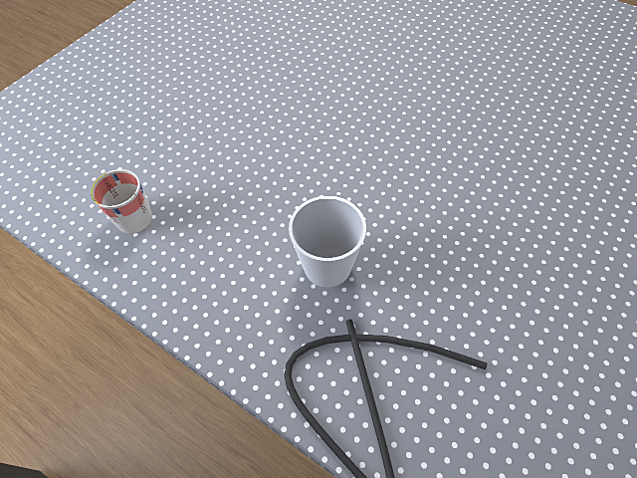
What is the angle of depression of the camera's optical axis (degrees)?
58
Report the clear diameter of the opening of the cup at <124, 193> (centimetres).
4.7
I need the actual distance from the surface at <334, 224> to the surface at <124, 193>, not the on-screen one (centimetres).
24.6
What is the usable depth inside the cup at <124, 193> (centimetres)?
5.6
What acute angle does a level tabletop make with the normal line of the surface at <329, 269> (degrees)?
8
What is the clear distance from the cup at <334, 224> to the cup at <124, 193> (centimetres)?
17.1
